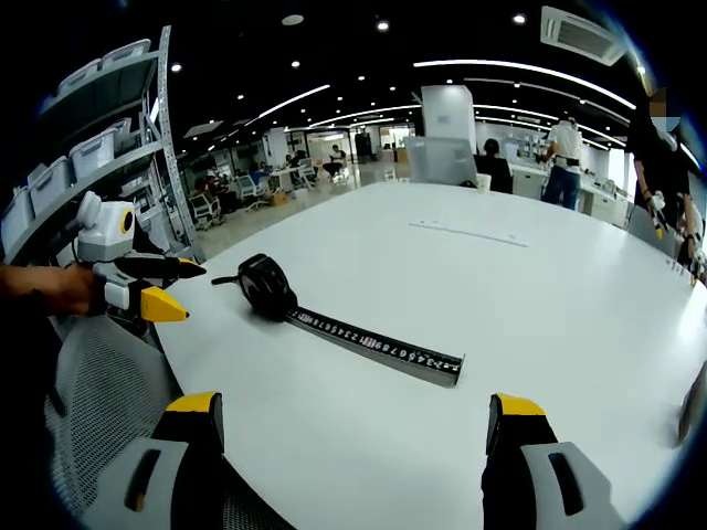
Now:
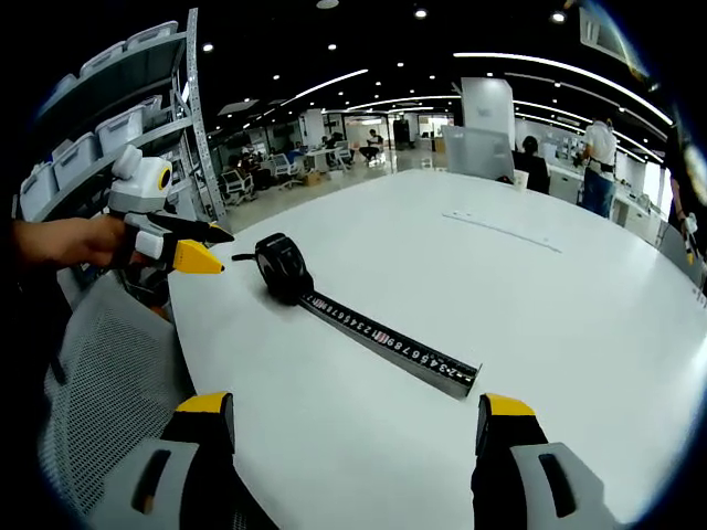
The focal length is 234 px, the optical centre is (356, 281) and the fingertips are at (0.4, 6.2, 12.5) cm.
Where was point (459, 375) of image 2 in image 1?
[446, 366]
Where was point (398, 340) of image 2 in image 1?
[385, 343]
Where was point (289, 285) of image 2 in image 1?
[273, 303]
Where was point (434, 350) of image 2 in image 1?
[420, 347]
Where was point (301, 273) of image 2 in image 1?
[285, 290]
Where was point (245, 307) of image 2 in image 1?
[231, 327]
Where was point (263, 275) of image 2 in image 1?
[247, 296]
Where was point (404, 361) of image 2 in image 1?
[393, 361]
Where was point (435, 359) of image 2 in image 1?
[422, 355]
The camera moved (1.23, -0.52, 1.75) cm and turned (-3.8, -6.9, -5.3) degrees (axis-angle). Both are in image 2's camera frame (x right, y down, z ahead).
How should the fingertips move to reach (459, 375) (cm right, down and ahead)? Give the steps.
Match in image 1: (446, 366)
Lens distortion: too large to triangulate
Depth ≈ 17.9 cm
Right of the camera ≈ 9.0 cm
Down from the camera ≈ 8.2 cm
From the fingertips = (right, down, depth) - fingertips = (9.0, 8.2, 17.9) - (0.4, 6.2, 12.5) = (8.6, 2.0, 5.4) cm
Would closing now pinch that exact spot? no
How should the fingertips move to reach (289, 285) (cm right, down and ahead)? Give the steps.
Match in image 1: (273, 303)
Lens distortion: too large to triangulate
Depth ≈ 29.5 cm
Right of the camera ≈ -8.6 cm
Down from the camera ≈ 0.5 cm
From the fingertips = (right, down, depth) - fingertips = (-8.6, 0.5, 29.5) - (0.4, 6.2, 12.5) = (-9.0, -5.7, 17.0) cm
Would closing now pinch that exact spot? no
